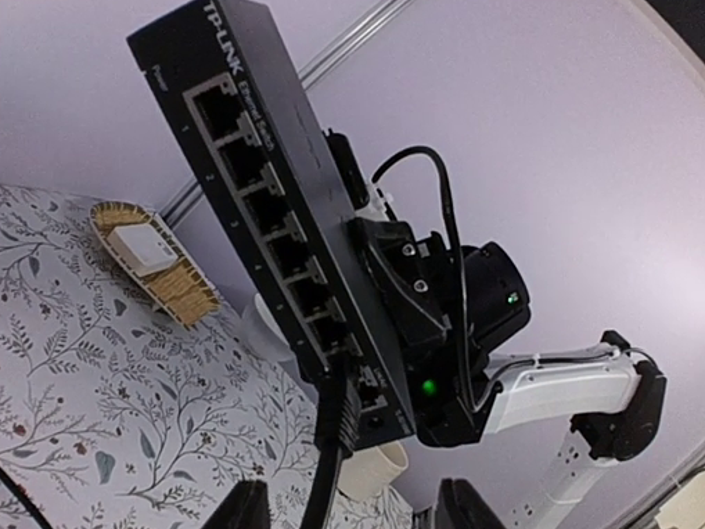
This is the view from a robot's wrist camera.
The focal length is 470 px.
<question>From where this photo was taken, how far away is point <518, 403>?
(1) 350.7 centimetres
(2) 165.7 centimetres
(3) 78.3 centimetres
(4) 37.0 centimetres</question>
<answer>4</answer>
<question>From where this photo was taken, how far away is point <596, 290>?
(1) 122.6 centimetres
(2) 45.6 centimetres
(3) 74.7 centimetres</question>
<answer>3</answer>
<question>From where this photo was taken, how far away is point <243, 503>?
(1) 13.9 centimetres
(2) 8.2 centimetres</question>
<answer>2</answer>
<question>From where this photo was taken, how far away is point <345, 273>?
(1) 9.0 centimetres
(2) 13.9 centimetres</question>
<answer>2</answer>
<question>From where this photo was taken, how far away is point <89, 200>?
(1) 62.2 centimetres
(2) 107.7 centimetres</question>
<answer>1</answer>
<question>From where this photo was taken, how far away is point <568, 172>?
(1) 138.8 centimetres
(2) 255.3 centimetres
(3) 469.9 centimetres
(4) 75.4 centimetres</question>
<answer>4</answer>
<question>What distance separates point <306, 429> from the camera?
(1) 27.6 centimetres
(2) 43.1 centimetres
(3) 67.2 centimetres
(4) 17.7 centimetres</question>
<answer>3</answer>
